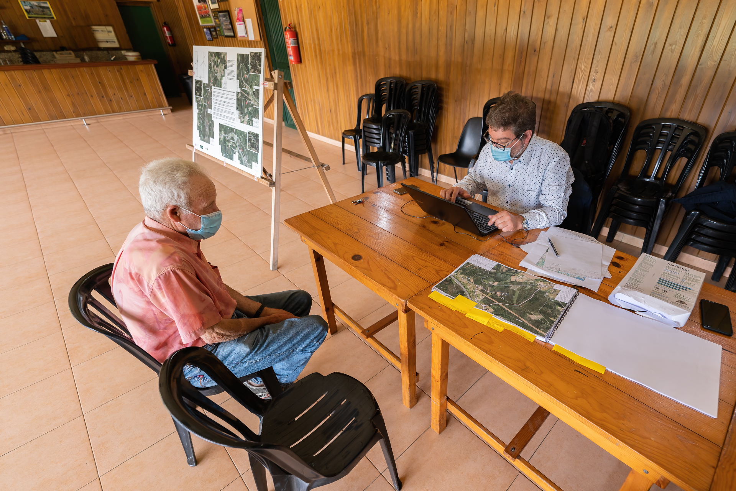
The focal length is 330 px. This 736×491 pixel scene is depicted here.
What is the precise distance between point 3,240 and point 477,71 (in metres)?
4.94

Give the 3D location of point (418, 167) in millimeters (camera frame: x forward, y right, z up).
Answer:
(4129, 621, 971)

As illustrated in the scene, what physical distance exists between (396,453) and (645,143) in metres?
2.75

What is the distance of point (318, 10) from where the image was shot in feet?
15.3

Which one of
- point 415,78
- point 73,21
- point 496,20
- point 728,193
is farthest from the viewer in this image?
point 73,21

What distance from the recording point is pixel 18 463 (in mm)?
1499

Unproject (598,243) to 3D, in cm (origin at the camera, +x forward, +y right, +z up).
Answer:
(134, 93, 1)

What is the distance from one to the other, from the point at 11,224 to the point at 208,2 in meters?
5.78

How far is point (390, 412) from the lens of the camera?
1635 mm

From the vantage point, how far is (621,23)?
7.78ft

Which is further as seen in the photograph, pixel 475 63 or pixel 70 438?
pixel 475 63

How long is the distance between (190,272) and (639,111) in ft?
10.4

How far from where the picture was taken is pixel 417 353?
1.94 meters

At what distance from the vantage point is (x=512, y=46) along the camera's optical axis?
2973 millimetres

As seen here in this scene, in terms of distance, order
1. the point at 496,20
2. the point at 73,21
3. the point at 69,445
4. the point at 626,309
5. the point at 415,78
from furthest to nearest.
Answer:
the point at 73,21
the point at 415,78
the point at 496,20
the point at 69,445
the point at 626,309

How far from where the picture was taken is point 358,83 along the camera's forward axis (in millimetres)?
4656

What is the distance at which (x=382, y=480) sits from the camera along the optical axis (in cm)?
138

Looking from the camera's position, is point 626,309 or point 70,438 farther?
point 70,438

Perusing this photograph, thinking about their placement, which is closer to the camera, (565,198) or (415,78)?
(565,198)

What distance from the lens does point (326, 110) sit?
18.0 ft

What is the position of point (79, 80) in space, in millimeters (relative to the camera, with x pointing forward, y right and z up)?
(7082, -6141, 3517)

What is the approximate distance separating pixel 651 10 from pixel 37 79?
9.79 metres

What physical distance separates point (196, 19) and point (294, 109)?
7.65m
